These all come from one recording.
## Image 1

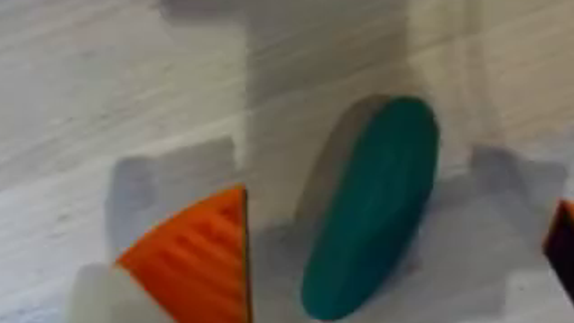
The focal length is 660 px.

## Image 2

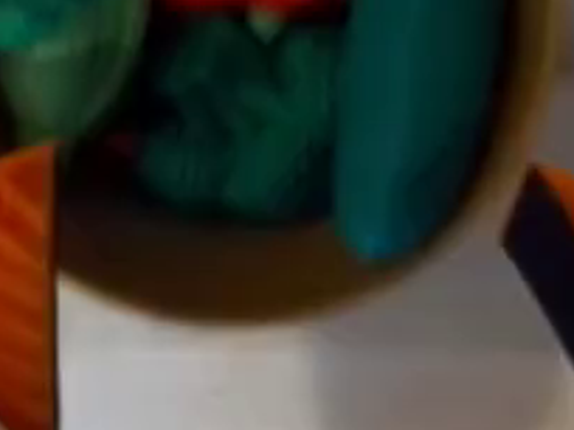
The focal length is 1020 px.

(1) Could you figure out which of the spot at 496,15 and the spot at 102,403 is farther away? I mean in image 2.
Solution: The spot at 102,403.
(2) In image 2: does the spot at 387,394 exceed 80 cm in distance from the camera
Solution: No.
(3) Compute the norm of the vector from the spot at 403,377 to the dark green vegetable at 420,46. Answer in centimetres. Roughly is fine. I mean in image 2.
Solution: 16 cm.
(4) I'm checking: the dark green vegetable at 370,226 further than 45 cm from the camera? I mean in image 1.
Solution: No.
